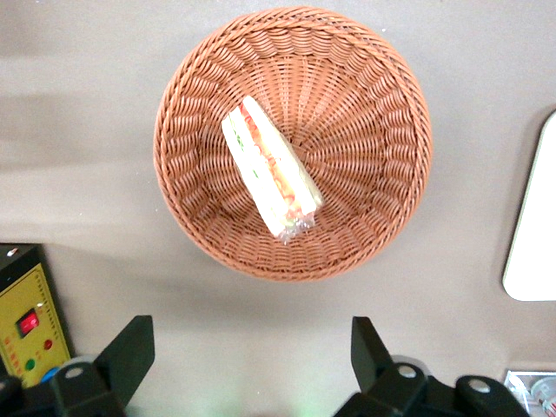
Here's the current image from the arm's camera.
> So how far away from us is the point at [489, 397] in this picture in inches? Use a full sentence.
The distance between the lens and the point at [489, 397] is 3.5 inches.
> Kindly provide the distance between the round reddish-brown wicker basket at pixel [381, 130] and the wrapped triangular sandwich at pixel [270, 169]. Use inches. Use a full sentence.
The direct distance between the round reddish-brown wicker basket at pixel [381, 130] and the wrapped triangular sandwich at pixel [270, 169] works out to 5.9 inches.
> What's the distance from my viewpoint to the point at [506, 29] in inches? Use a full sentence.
The camera is separated from the point at [506, 29] by 13.8 inches.
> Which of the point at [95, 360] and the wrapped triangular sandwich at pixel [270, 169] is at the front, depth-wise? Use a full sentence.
Comparing the point at [95, 360] and the wrapped triangular sandwich at pixel [270, 169], the smaller distance from the camera belongs to the point at [95, 360].
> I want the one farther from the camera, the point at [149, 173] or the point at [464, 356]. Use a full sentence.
Looking at the point at [149, 173] and the point at [464, 356], the one further back is the point at [464, 356].
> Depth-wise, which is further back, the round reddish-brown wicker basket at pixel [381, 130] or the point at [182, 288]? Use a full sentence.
Out of the round reddish-brown wicker basket at pixel [381, 130] and the point at [182, 288], the one further from the camera is the point at [182, 288].
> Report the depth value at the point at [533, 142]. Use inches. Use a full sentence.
The distance between the lens and the point at [533, 142] is 15.5 inches.
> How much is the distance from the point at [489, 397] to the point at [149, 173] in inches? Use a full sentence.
In the real scene, the point at [489, 397] and the point at [149, 173] are separated by 16.2 inches, point to point.
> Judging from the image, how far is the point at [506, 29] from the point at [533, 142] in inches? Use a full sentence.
Measured in 3D, the distance from the point at [506, 29] to the point at [533, 142] is 5.2 inches.
